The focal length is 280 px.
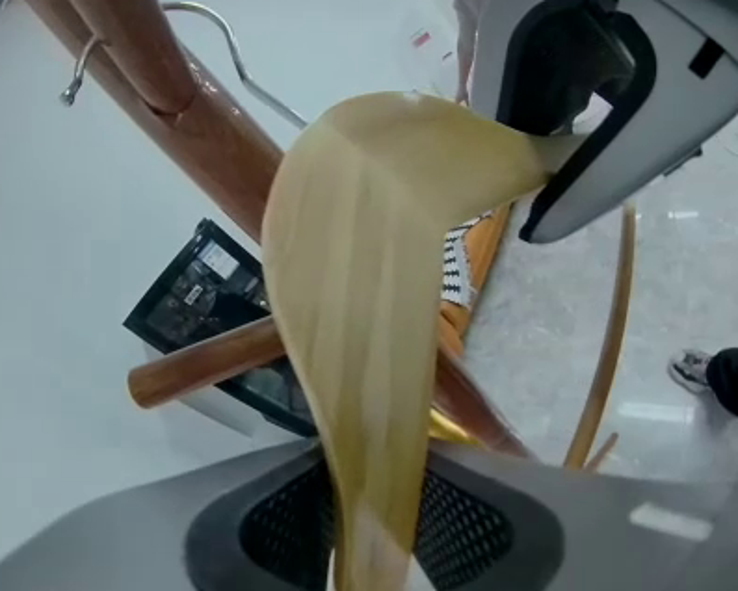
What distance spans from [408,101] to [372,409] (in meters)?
0.105

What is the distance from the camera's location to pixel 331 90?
1.405 metres

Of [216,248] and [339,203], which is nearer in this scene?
[339,203]

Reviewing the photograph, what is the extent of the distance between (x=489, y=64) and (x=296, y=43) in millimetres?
1825

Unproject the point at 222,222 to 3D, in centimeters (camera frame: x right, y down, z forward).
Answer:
(-63.0, -31.8, 110.3)

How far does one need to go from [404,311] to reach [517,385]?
106.6 centimetres

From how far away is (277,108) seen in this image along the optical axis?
1212mm

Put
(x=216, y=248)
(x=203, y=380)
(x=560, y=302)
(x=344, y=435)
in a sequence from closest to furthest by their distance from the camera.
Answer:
1. (x=344, y=435)
2. (x=203, y=380)
3. (x=216, y=248)
4. (x=560, y=302)

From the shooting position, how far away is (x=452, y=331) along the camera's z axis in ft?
3.286

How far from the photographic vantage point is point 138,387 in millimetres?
85

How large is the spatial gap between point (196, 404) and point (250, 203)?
4.014 ft

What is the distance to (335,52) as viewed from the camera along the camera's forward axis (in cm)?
141.3

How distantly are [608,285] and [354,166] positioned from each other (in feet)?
4.084

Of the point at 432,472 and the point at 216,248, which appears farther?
the point at 216,248

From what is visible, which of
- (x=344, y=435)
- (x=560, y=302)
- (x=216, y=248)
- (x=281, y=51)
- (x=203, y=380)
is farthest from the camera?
(x=281, y=51)

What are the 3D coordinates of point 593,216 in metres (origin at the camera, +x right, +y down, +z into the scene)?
(0.088, -0.031, 0.091)

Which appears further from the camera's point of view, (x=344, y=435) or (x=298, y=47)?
(x=298, y=47)

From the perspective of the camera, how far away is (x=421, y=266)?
88 millimetres

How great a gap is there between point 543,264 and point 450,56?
185.4 cm

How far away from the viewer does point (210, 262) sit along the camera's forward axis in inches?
29.72

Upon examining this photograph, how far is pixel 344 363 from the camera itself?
78 millimetres

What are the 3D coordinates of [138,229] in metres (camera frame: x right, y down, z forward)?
(-0.898, -0.261, 0.896)

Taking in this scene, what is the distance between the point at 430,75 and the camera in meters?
1.972
